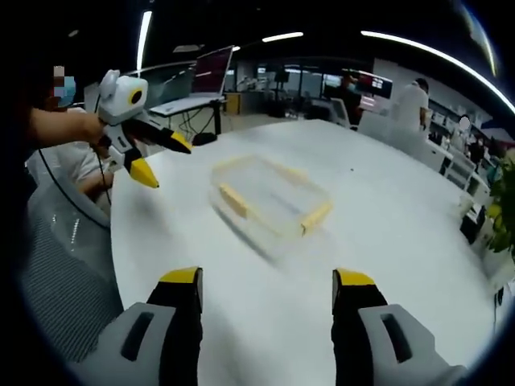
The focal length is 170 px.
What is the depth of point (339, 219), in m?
0.28
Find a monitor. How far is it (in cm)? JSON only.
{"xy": [212, 67], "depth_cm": 58.7}
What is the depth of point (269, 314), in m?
0.15
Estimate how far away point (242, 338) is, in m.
0.13
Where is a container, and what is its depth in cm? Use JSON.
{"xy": [274, 207], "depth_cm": 30.4}
